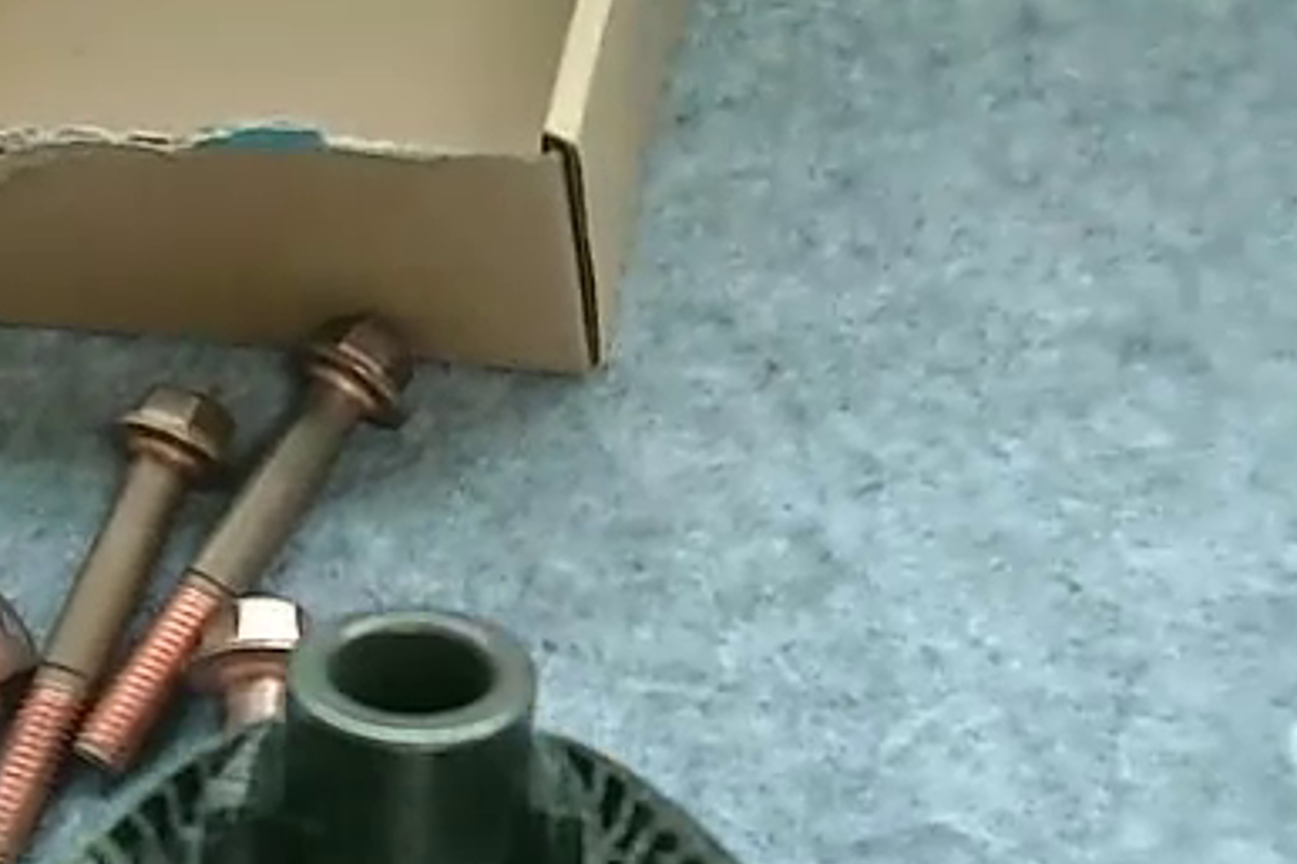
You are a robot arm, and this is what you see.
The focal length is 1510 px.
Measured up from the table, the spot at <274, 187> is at 4.3 centimetres.
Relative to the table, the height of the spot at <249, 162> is 4.8 centimetres.
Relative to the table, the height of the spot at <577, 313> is 1.7 centimetres.
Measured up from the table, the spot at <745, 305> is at 0.0 centimetres.
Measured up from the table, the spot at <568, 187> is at 4.3 centimetres.
